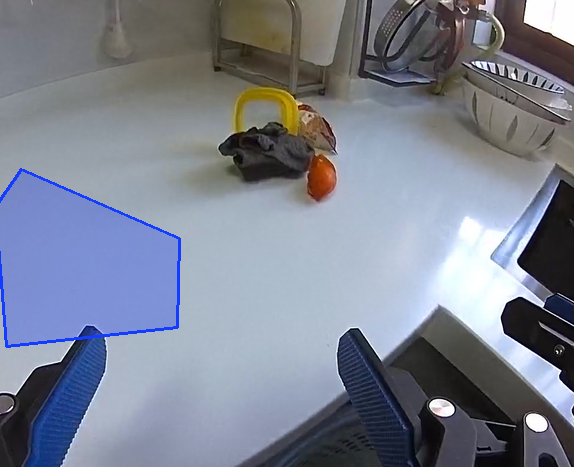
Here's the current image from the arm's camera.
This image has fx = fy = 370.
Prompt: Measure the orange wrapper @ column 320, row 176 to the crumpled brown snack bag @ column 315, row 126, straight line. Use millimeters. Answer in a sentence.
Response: It's about 102 millimetres.

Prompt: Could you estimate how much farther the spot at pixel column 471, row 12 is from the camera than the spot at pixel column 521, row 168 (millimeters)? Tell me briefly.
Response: Looks like 83 millimetres.

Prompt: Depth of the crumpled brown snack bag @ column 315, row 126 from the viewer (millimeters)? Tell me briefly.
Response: Approximately 400 millimetres.

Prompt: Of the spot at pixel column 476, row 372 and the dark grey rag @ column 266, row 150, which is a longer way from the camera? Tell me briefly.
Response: Probably the dark grey rag @ column 266, row 150.

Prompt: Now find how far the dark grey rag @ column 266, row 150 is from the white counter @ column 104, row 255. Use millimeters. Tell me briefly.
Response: Approximately 165 millimetres.

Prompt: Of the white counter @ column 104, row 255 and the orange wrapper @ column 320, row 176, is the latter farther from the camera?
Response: Yes.

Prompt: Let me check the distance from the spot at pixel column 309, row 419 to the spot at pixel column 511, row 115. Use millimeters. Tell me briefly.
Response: About 506 millimetres.

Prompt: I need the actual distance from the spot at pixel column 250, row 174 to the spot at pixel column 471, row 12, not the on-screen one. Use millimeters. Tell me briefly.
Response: approx 610 millimetres

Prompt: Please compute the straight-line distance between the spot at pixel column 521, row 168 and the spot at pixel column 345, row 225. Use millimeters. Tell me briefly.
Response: Roughly 382 millimetres in a straight line.

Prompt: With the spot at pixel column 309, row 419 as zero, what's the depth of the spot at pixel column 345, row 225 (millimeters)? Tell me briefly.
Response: Roughly 131 millimetres farther from the camera.

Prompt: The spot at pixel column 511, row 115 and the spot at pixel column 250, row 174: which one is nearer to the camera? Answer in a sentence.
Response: Pretty sure it's the spot at pixel column 250, row 174.

